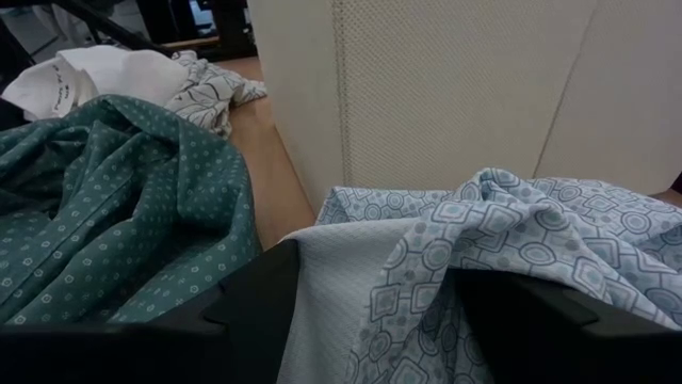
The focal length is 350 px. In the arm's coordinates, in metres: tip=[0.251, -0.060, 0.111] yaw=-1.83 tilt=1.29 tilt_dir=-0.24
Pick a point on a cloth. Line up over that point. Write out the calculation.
Cloth: pixel (368, 345)
Where the gripper would land: (378, 251)
Gap right in the image ≈ -0.005 m
Gap up in the image ≈ -0.033 m
Image right, in the arm's axes = (cos(yaw), sin(yaw)) = (cos(-1.83), sin(-1.83)) = (-0.256, -0.967)
Image up, in the arm's axes = (-sin(yaw), cos(yaw)) = (0.967, -0.256)
Move = gap right * image right + gap up * image up = -0.005 * (-0.256, -0.967) + (-0.033) * (0.967, -0.256) = (-0.031, 0.013) m
Goal = tip + move = (0.251, -0.060) + (-0.031, 0.013) = (0.220, -0.047) m
Distance to move = sqrt((-0.031)^2 + 0.013^2) = 0.034 m
Lined up already (within 0.02 m)? 0.034 >= 0.02, so no
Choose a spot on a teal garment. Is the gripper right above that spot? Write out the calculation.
Teal garment: pixel (129, 228)
Where the gripper would land: (378, 251)
Gap right in the image ≈ -0.131 m
Gap up in the image ≈ 0.060 m
Image right, in the arm's axes = (cos(yaw), sin(yaw)) = (cos(-1.83), sin(-1.83)) = (-0.256, -0.967)
Image up, in the arm's axes = (-sin(yaw), cos(yaw)) = (0.967, -0.256)
Move = gap right * image right + gap up * image up = -0.131 * (-0.256, -0.967) + 0.060 * (0.967, -0.256) = (0.092, 0.111) m
Goal = tip + move = (0.251, -0.060) + (0.092, 0.111) = (0.343, 0.051) m
Distance to move = sqrt(0.092^2 + 0.111^2) = 0.144 m
Lined up (within 0.02 m)? 0.144 >= 0.02, so no
